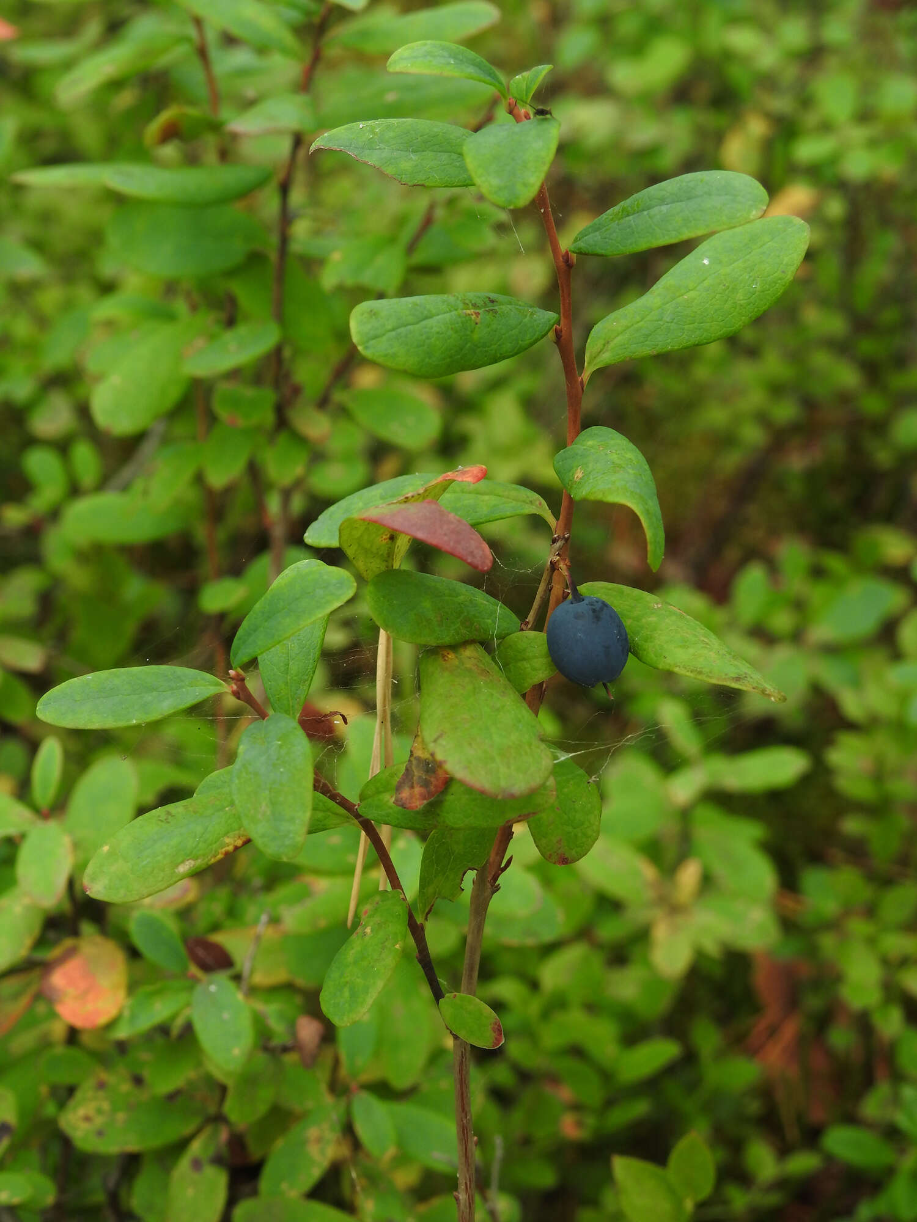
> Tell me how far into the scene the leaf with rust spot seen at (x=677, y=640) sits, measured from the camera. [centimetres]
Looks like 14 centimetres.
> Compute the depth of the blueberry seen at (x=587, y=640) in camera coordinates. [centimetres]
Close to 14 centimetres.
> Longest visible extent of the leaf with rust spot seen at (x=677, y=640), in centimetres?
It's 2 centimetres long.
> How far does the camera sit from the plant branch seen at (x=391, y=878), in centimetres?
16 centimetres, roughly.
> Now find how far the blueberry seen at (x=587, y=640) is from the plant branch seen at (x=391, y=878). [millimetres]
Just about 37 millimetres.
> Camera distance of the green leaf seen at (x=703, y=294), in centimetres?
15 centimetres.
